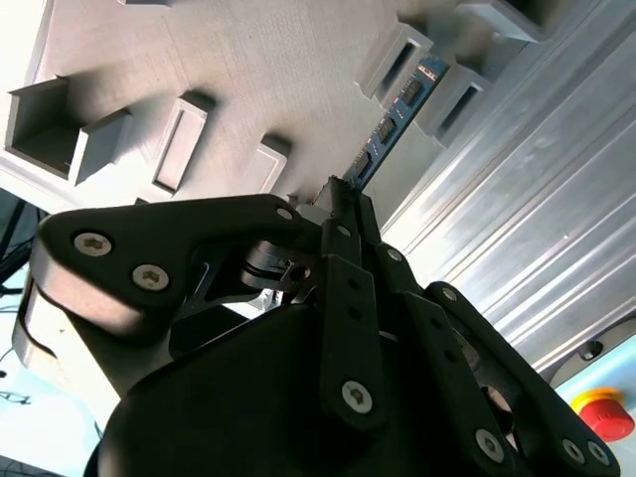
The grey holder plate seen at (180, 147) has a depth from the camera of 0.22 meters.
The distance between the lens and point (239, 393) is 0.07 meters.
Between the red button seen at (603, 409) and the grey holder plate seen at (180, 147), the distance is 0.31 meters.
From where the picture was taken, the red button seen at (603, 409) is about 0.26 meters away.
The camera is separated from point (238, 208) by 0.11 meters.
